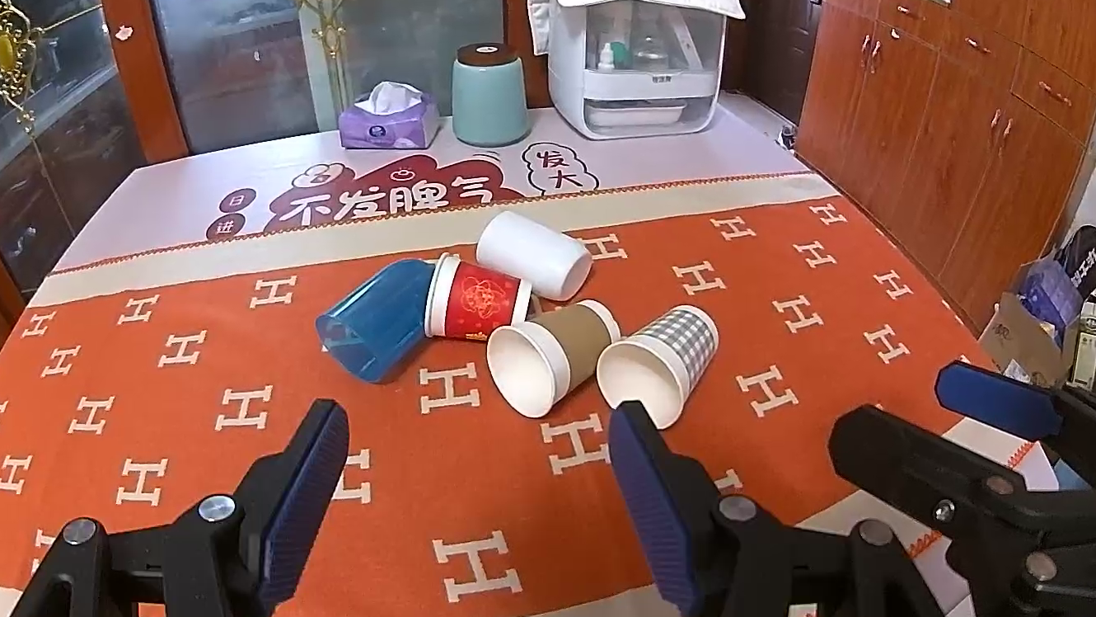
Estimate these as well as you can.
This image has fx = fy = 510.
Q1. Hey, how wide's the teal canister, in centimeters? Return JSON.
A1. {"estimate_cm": 10.9}

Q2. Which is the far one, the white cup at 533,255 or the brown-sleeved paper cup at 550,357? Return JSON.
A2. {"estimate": "white cup"}

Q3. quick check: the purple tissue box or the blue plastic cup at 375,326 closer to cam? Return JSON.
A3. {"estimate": "blue plastic cup"}

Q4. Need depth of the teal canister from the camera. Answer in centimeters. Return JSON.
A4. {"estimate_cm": 68.2}

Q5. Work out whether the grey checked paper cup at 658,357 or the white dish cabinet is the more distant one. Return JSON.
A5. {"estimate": "white dish cabinet"}

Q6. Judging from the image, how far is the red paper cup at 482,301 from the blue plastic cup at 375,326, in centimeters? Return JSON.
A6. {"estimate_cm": 8.5}

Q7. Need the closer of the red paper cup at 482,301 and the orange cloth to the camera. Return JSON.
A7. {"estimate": "red paper cup"}

